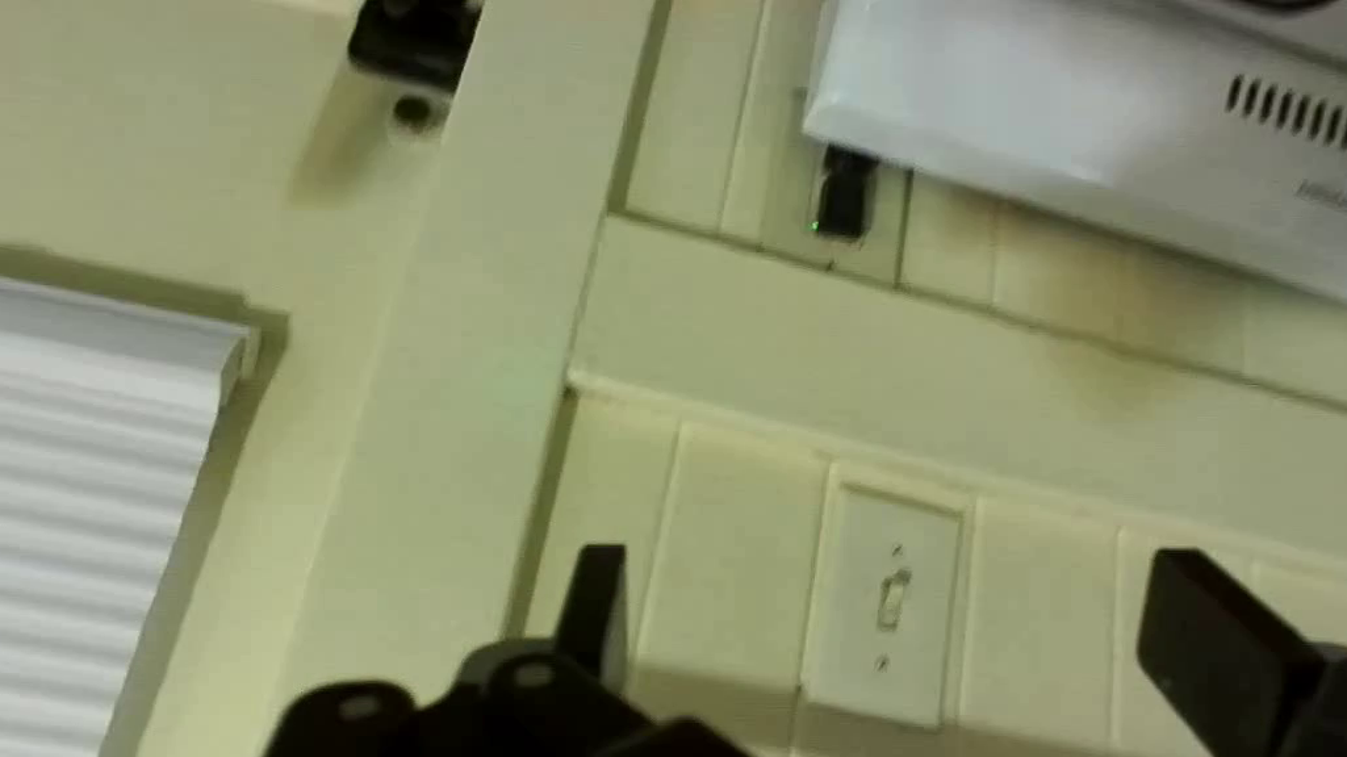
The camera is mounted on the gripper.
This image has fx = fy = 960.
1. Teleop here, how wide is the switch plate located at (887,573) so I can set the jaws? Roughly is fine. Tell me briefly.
I'd say 7 centimeters.
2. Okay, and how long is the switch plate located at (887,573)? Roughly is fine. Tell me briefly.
Around 12 centimeters, longest side.
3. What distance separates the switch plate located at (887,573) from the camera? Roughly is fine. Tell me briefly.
About 50 centimeters from the camera.
